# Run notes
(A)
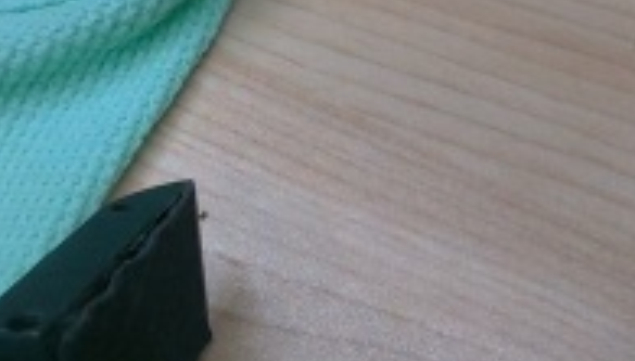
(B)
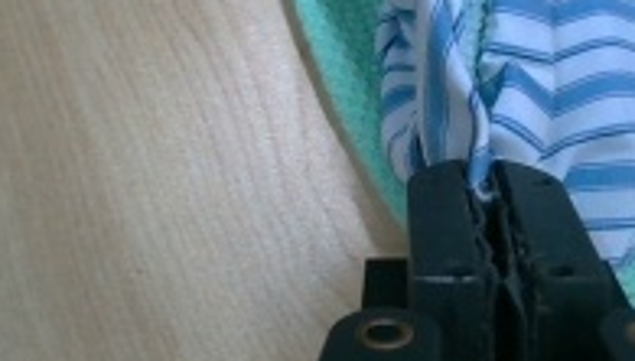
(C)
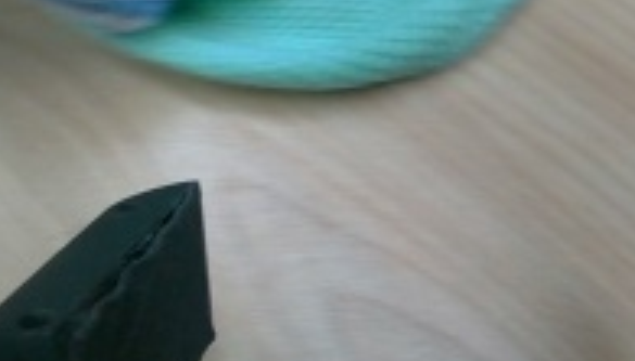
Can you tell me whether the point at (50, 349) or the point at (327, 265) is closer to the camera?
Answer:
the point at (50, 349)
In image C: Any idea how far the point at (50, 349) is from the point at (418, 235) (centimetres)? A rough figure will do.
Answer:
8 centimeters
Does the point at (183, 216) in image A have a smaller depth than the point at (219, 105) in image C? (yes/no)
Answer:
yes
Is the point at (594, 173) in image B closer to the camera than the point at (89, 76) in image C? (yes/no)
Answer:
yes
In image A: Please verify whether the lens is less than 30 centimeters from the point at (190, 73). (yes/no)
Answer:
yes
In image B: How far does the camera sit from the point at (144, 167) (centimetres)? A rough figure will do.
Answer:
13 centimeters
